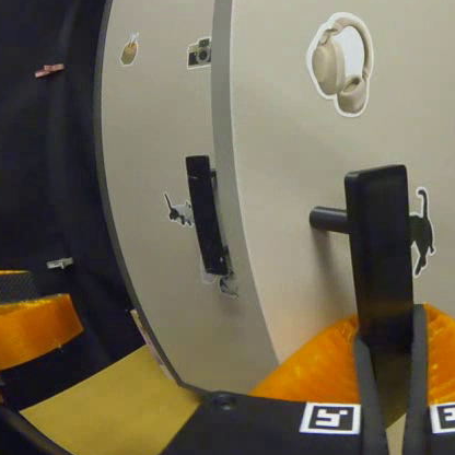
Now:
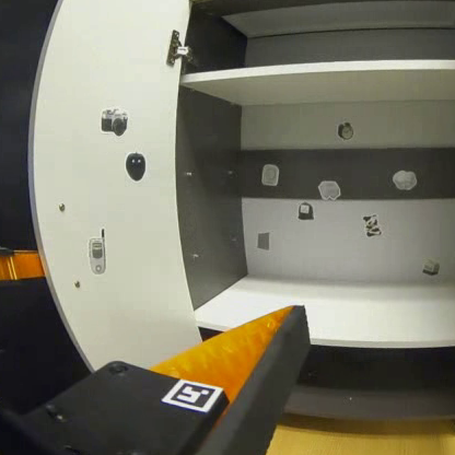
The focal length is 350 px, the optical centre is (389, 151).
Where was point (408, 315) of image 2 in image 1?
hidden
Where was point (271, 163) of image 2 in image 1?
hidden
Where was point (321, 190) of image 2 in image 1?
hidden
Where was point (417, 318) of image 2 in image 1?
hidden
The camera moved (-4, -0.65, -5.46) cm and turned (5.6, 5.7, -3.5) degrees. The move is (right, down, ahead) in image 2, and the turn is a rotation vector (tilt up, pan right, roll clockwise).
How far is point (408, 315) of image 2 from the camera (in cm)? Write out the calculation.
Same point in image 1: hidden, so can't triangulate
Estimated depth ~ 26.5 cm
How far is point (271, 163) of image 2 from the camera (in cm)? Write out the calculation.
Same point in image 1: hidden, so can't triangulate
Estimated depth ~ 34.9 cm
